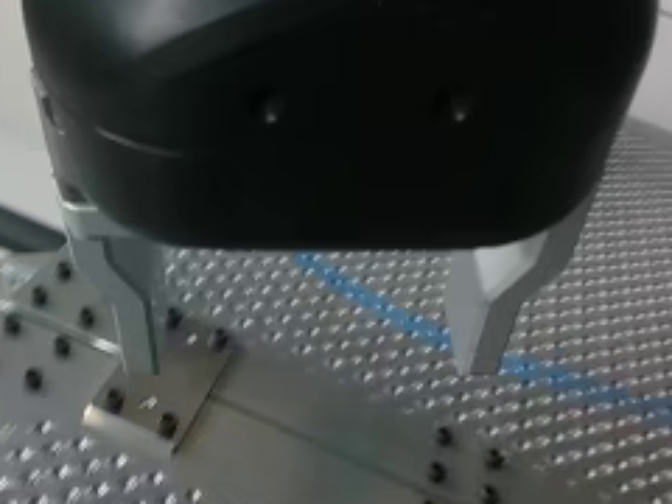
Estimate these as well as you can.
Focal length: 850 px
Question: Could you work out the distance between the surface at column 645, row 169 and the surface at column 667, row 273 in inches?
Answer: They're about 8.3 inches apart.

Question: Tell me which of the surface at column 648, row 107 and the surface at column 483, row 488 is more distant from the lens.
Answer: The surface at column 648, row 107, I'd say.

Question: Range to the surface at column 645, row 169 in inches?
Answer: Somewhere near 36.8 inches.

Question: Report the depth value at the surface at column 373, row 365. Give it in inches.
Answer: Depth: 20.6 inches.

